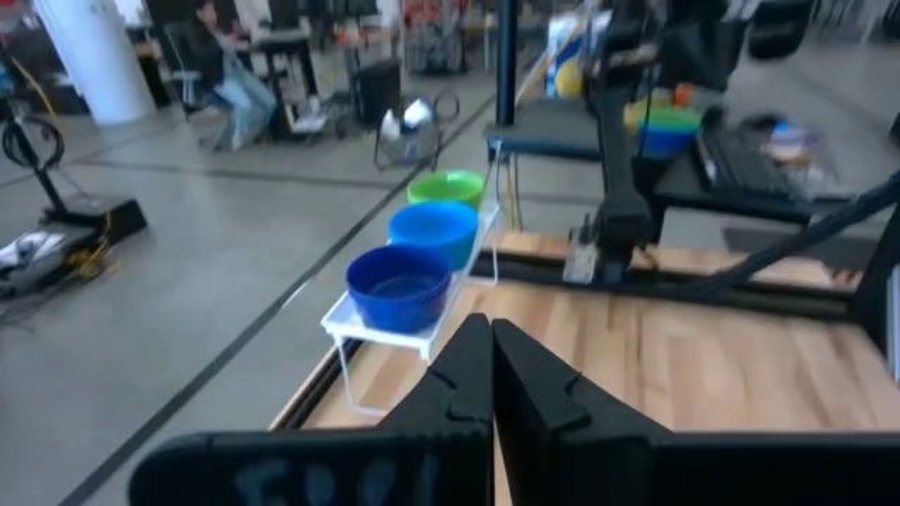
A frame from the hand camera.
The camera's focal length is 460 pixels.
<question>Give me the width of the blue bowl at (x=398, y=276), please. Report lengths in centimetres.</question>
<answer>11.3</answer>
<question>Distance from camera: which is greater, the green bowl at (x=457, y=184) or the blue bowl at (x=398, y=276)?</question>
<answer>green bowl</answer>
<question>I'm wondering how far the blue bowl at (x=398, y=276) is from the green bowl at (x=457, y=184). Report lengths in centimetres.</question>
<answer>24.5</answer>
